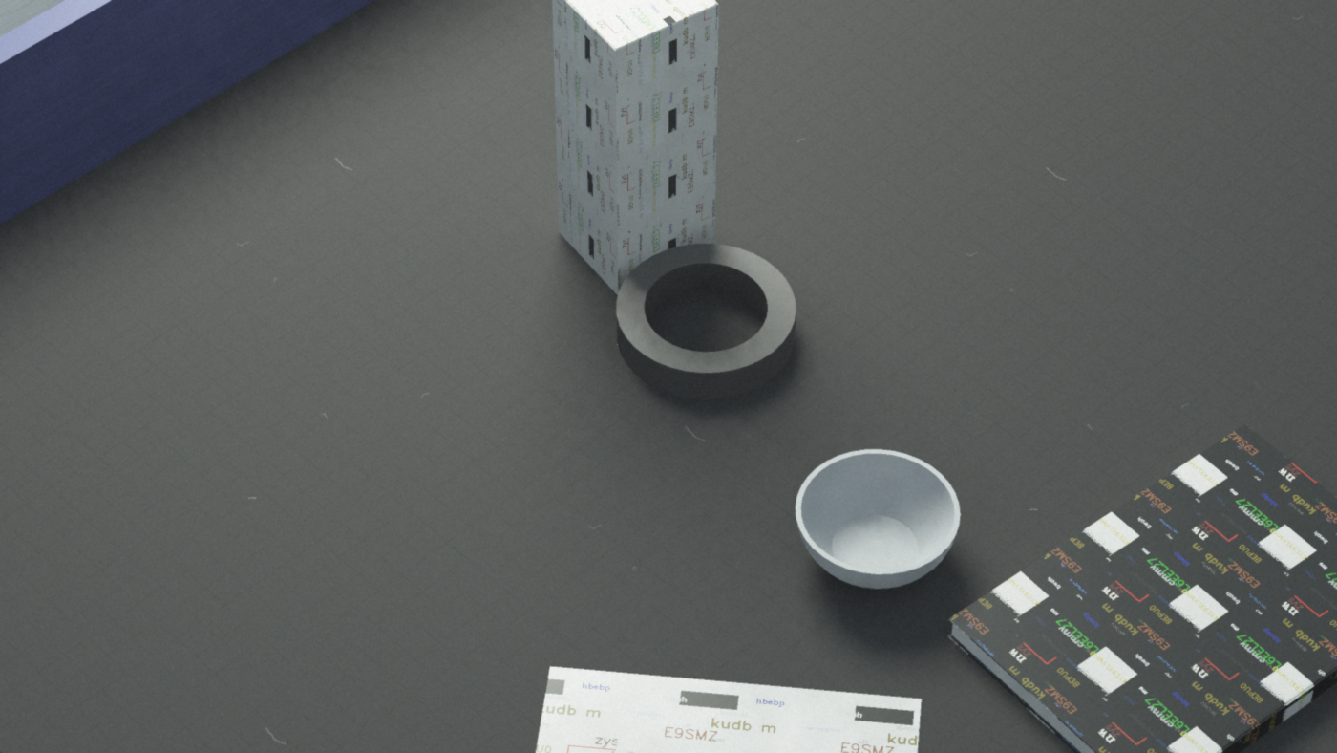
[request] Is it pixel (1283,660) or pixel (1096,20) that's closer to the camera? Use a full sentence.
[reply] Depth-wise, of pixel (1283,660) and pixel (1096,20), the nearer is pixel (1283,660).
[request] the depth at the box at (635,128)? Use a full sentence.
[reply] In camera coordinates, the box at (635,128) has a depth of 2.04 meters.
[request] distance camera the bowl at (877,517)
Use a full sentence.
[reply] From the viewpoint of this photo, the bowl at (877,517) is 2.01 meters away.
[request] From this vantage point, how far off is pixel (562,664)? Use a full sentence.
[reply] The distance between the lens and pixel (562,664) is 1.94 meters.
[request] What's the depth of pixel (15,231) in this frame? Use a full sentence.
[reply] The camera's distance to pixel (15,231) comes out to 2.18 meters.
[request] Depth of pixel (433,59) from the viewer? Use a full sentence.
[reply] Along the camera's viewing axis, pixel (433,59) is 2.29 meters out.
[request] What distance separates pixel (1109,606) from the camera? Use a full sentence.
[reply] Pixel (1109,606) is at a depth of 1.95 meters.
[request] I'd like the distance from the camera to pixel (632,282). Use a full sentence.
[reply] The camera is separated from pixel (632,282) by 2.11 meters.
